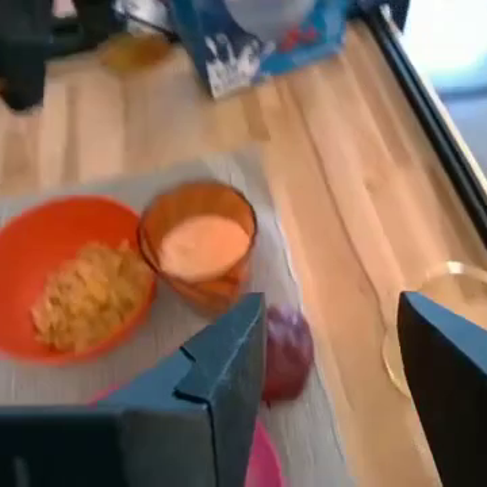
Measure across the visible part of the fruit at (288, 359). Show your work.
Real size ≈ 7.1 cm
Endpoints: (287, 399), (291, 310)
Size in pixels = √((291 − 287)² + (399 − 310)²) = 89 px
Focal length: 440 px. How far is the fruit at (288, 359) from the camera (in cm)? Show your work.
Depth = focal length × real size / size in pixels = 440 × 7.1 / 89 = 35.1 cm
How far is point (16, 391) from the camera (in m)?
0.38
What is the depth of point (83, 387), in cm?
38.3
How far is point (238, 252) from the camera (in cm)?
36.3
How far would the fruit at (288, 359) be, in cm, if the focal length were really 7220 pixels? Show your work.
Depth = focal length × real size / size in pixels = 7220 × 7.1 / 89 = 576.0 cm
